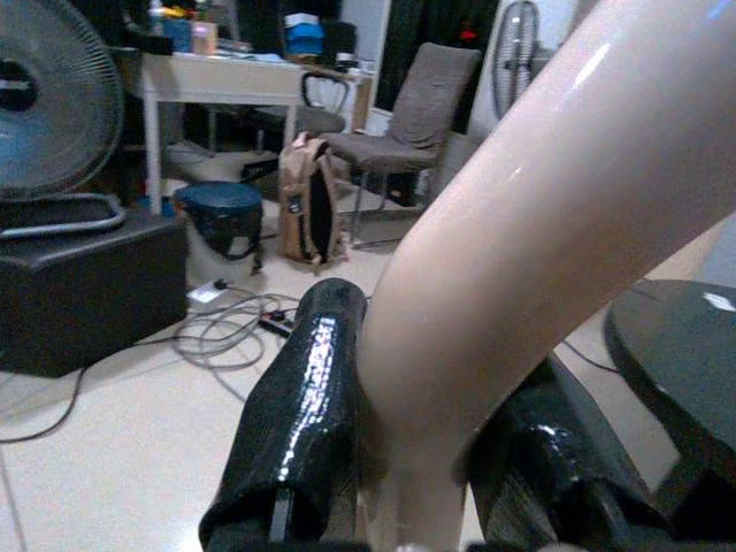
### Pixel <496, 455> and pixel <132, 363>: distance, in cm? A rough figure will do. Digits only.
112

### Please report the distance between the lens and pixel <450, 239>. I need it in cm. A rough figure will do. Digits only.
6

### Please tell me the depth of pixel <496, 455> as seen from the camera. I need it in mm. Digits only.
61

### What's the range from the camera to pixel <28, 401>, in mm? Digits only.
906

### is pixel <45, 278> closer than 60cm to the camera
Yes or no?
no

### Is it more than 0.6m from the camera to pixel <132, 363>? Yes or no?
yes

